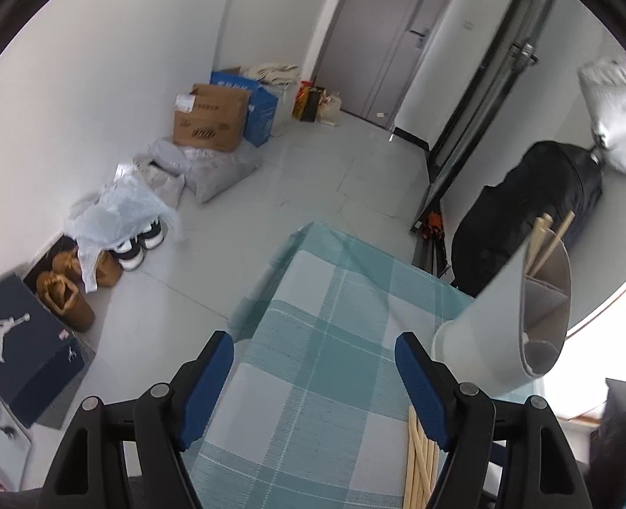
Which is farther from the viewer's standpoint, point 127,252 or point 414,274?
point 127,252

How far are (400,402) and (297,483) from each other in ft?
0.39

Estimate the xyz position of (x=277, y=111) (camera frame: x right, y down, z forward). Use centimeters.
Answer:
(-18.2, -75.1, 124.1)

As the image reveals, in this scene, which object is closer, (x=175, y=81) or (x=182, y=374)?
(x=182, y=374)

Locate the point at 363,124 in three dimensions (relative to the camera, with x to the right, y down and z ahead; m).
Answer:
(0.429, -1.116, 2.052)

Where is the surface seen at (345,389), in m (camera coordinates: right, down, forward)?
(0.028, 0.115, 0.207)

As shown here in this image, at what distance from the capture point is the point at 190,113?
78.9 cm

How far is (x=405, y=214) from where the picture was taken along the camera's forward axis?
1234 mm

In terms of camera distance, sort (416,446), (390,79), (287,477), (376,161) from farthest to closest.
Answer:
(390,79) > (376,161) > (416,446) > (287,477)

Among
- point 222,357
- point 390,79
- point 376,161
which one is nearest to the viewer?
point 222,357

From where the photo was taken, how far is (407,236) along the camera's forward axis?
3.663 feet

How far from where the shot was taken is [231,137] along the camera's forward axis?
887mm

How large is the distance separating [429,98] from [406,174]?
93.9 centimetres

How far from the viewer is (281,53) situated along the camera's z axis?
1437mm

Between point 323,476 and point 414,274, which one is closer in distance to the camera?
point 323,476

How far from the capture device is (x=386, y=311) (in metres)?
0.28

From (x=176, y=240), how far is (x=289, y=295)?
1.973ft

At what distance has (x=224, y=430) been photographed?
15.5cm

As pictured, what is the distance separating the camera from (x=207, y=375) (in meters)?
0.08

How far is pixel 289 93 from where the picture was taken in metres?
1.23

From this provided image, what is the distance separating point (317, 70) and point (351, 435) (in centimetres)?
257.6

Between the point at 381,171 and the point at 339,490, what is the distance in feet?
5.09

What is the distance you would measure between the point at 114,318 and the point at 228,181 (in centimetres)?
62.6
